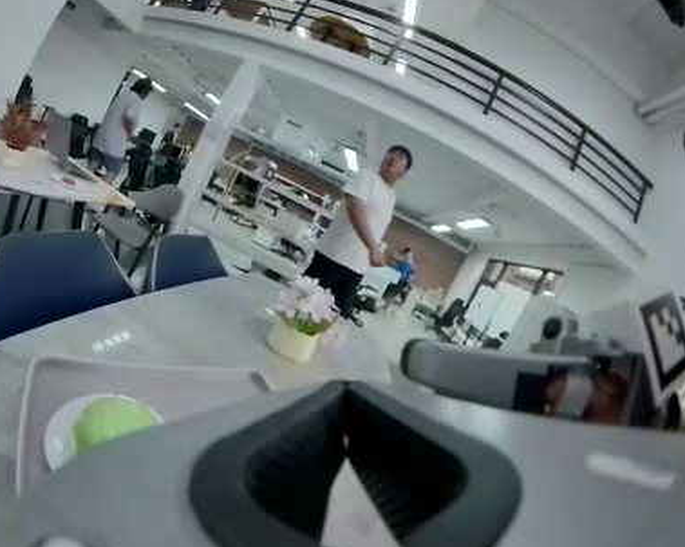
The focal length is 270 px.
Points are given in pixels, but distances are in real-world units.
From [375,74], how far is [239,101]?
156.0 centimetres

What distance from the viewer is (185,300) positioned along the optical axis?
663mm

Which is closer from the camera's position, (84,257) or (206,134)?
(84,257)

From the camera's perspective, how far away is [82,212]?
3.244 feet

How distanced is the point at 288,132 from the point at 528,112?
2.890 meters

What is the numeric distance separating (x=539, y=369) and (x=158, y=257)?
0.900m

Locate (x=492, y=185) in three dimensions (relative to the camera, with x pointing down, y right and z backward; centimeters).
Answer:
(-126.9, 221.3, -359.0)

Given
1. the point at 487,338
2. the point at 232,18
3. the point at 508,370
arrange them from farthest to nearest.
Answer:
1. the point at 487,338
2. the point at 232,18
3. the point at 508,370

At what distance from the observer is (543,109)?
2579mm

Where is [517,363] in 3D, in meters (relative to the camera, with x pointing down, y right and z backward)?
(0.050, 0.093, -0.130)

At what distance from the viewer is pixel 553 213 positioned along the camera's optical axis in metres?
2.711

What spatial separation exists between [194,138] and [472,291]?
725.5 centimetres

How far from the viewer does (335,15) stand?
260.5 cm

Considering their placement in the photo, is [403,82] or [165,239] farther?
[403,82]

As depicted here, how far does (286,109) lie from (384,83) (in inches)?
108.90

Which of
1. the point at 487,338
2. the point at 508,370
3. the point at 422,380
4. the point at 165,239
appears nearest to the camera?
the point at 508,370

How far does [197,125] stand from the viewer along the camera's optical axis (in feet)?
16.629

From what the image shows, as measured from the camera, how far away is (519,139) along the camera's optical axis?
2.436 meters

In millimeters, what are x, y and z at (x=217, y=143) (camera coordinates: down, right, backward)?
(-1458, -1410, -2690)

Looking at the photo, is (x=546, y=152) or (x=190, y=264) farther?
(x=546, y=152)

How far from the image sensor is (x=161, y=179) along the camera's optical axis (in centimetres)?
291.2

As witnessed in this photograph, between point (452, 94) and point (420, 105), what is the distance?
589 mm

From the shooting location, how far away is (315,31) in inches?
108.35
